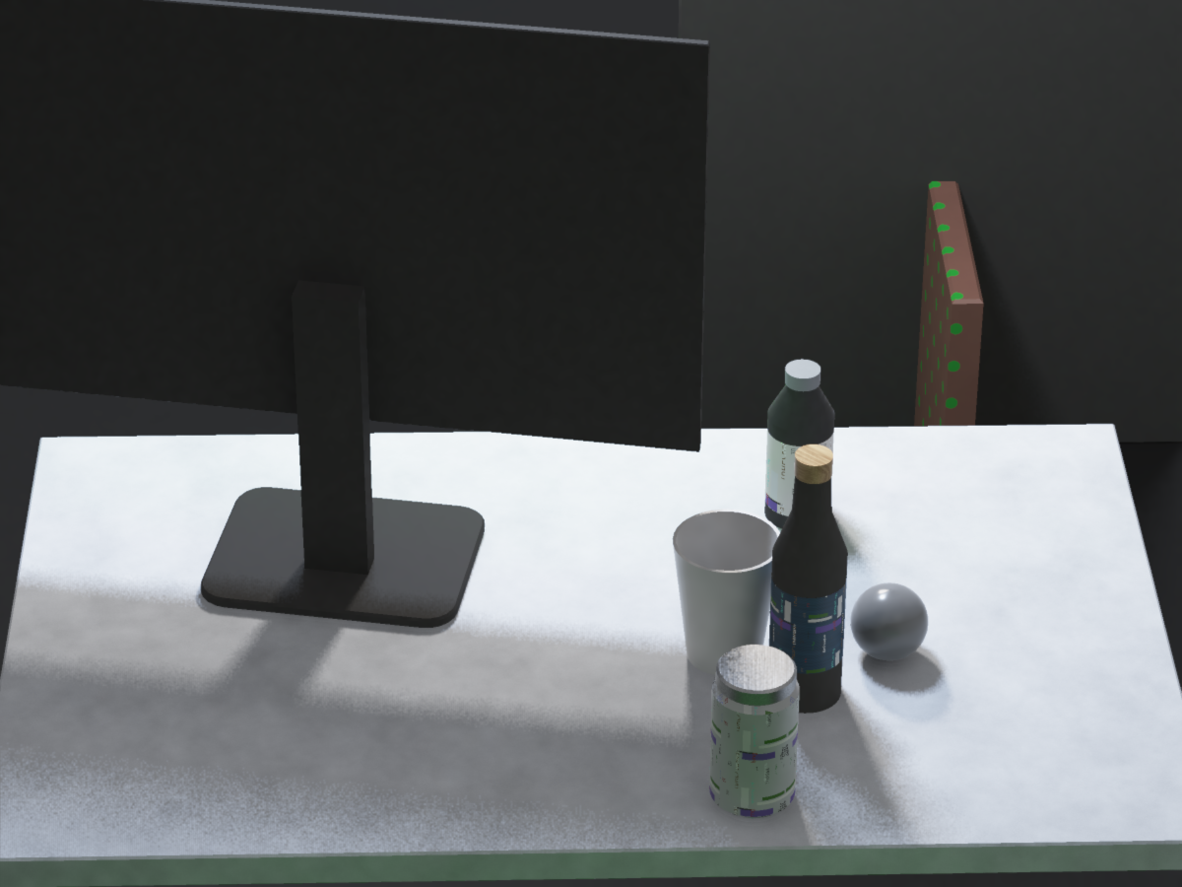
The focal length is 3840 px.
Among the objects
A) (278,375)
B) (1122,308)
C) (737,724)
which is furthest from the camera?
(1122,308)

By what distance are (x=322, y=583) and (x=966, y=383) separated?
4.623 ft

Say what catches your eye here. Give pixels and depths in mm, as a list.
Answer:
- monitor (354, 253): 3096 mm
- jar (754, 731): 2934 mm

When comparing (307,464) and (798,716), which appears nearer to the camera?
(798,716)

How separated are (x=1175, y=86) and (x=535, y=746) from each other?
1.79m

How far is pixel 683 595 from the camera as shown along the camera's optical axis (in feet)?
10.21

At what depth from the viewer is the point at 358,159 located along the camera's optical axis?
3.05 meters

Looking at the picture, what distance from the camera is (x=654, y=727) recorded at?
3.08 metres

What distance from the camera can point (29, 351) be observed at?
3.20 metres

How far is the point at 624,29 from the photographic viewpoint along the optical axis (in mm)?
5767

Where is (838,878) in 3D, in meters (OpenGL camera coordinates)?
(0.267, -0.469, -4.143)

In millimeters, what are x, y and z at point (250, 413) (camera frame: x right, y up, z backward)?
(-434, 38, -4896)

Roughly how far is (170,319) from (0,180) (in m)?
0.18

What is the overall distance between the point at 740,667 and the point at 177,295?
0.58 meters

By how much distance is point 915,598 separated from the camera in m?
3.13

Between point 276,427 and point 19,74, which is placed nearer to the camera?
point 19,74

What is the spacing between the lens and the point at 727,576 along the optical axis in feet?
10.07

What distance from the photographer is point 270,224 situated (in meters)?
3.09
